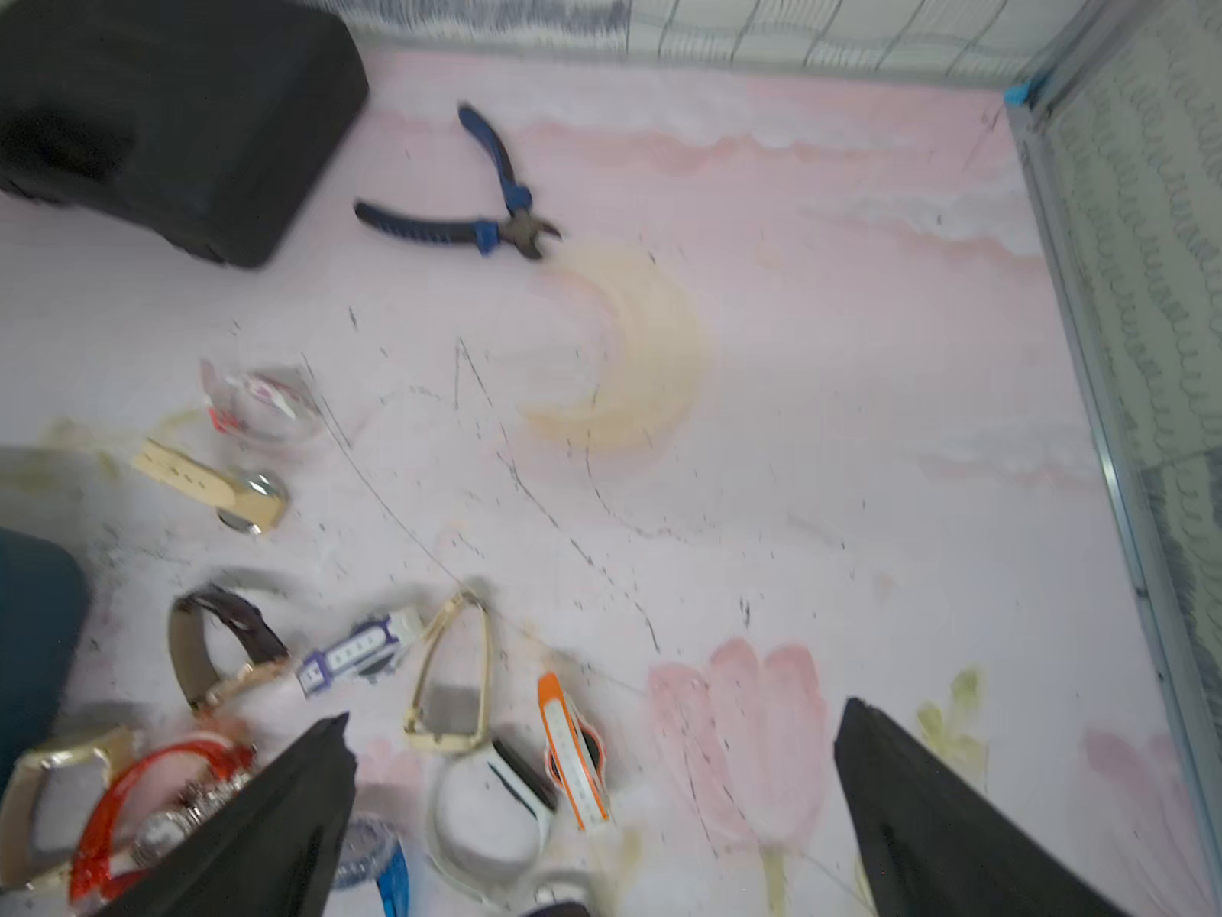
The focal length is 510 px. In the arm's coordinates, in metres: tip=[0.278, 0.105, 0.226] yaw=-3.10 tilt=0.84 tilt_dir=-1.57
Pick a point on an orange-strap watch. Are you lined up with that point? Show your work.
Orange-strap watch: pixel (573, 755)
Where the gripper would land if lowered vertically: (577, 690)
Error right in the image ≈ -0.002 m
Error up in the image ≈ -0.027 m
Image right, in the arm's axes = (cos(yaw), sin(yaw)) = (cos(-3.10), sin(-3.10)) = (-0.999, -0.042)
Image up, in the arm's axes = (-sin(yaw), cos(yaw)) = (0.042, -0.999)
Move = error right × image right + error up × image up = -0.002 × (-0.999, -0.042) + (-0.027) × (0.042, -0.999) = (0.001, 0.027) m
Target = tip + move = (0.278, 0.105) + (0.001, 0.027) = (0.279, 0.132) m
Distance to move = √(0.001² + 0.027²) = 0.027 m
Lined up (within 0.02 m)? 0.027 ≥ 0.02, so no
